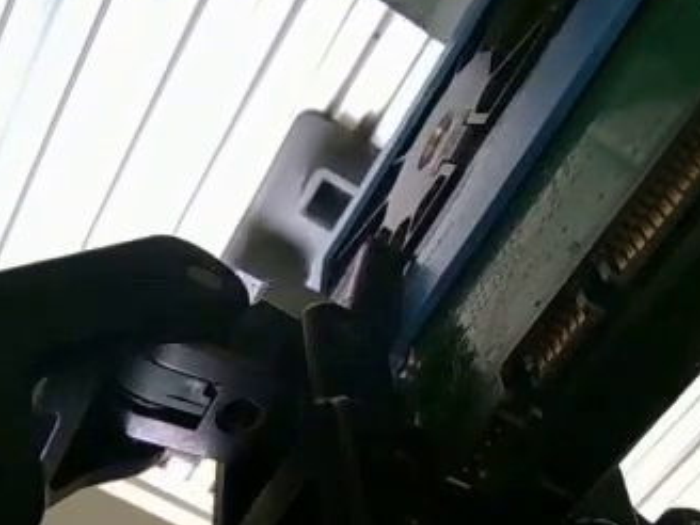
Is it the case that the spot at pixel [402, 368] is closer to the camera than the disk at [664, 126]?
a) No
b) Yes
a

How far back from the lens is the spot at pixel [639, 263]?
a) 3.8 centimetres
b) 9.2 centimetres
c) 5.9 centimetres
b

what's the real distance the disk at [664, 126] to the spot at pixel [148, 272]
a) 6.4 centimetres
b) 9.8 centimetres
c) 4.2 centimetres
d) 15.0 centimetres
a

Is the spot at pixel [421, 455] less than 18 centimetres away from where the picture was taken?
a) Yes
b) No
a

